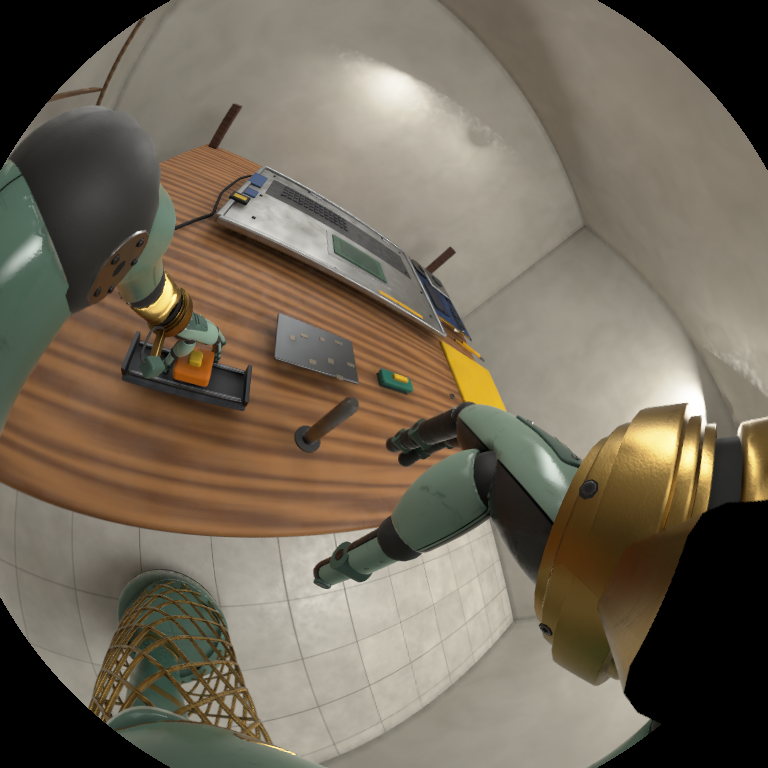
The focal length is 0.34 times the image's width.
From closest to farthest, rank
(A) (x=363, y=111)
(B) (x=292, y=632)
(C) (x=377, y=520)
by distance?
(C) (x=377, y=520) → (B) (x=292, y=632) → (A) (x=363, y=111)

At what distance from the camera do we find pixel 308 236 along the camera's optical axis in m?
0.83

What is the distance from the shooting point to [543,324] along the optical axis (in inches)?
85.91

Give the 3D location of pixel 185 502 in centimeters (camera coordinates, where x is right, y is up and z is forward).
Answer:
(-28.9, -17.3, 28.2)

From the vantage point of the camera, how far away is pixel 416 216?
1.79m

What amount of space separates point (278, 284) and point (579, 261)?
275.3 centimetres

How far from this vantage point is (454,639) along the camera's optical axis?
1.13 meters

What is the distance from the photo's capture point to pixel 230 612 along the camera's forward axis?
620 mm

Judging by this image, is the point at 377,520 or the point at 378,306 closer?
the point at 377,520

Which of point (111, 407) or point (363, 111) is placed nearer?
point (111, 407)

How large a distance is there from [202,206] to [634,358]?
2.82 m

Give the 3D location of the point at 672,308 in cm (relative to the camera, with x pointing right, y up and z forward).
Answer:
(236.8, 62.0, 116.6)

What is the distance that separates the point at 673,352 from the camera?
1.19 m

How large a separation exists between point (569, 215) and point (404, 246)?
1.78m

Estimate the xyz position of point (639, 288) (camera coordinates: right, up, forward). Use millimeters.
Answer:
(2270, 849, 1455)

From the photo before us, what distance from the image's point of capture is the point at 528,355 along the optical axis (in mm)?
2251

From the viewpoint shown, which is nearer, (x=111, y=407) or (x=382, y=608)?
(x=111, y=407)

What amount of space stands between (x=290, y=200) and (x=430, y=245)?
1452 mm

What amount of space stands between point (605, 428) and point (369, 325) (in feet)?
6.63

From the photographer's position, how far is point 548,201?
66.72 inches

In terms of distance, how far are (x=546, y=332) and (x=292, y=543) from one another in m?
2.56

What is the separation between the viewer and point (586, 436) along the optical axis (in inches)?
66.48

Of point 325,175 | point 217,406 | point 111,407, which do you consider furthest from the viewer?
point 325,175
